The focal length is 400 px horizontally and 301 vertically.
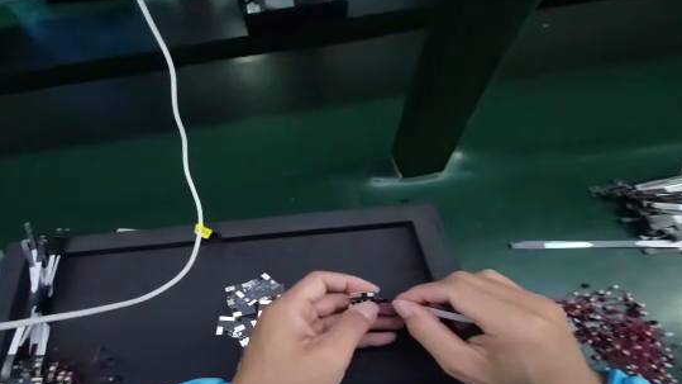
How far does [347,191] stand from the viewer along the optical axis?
16.50 inches

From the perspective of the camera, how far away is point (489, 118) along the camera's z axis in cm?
49.7

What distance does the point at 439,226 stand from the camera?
1.247ft

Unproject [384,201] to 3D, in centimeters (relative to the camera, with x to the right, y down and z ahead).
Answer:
(4.1, 1.5, 41.5)

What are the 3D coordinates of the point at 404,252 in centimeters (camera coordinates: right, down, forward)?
(5.5, 7.4, 37.0)

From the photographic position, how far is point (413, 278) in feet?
1.148

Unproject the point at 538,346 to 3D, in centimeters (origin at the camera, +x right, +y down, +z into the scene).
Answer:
(10.2, 11.0, 22.1)

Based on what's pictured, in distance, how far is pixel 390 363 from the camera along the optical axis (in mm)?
281

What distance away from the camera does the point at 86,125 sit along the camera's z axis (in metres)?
0.927

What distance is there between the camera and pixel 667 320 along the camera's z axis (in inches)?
14.06

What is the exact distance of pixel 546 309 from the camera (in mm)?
240

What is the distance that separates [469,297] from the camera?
0.240 meters
